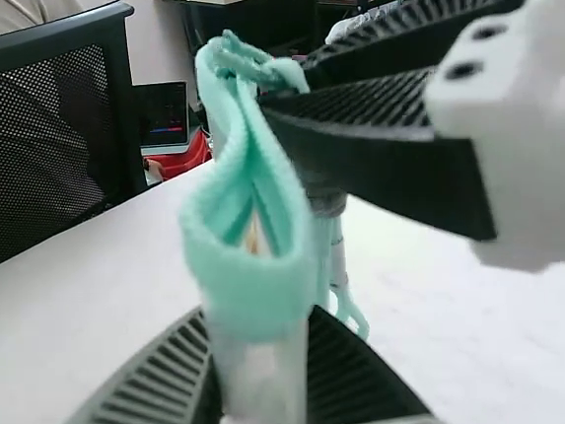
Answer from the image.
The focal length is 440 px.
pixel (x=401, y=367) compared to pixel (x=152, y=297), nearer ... pixel (x=401, y=367)
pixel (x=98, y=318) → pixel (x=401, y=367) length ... 0.220 m
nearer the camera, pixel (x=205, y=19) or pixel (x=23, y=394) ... pixel (x=23, y=394)
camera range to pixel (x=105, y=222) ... 0.428 m
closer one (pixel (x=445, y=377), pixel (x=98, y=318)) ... pixel (x=445, y=377)
